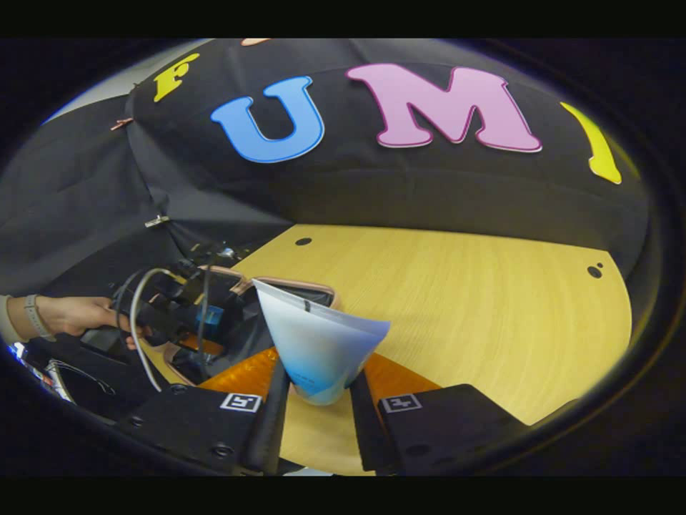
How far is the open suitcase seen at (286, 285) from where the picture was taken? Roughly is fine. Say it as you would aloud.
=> seventeen inches
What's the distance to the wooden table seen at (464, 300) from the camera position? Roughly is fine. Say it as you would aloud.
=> fourteen inches
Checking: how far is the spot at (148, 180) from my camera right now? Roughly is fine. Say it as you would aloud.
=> eighteen inches
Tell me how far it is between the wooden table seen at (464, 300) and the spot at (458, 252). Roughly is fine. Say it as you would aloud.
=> seven inches
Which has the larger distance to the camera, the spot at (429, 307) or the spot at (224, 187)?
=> the spot at (224, 187)
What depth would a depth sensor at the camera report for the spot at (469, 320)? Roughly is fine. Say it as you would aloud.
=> thirteen inches
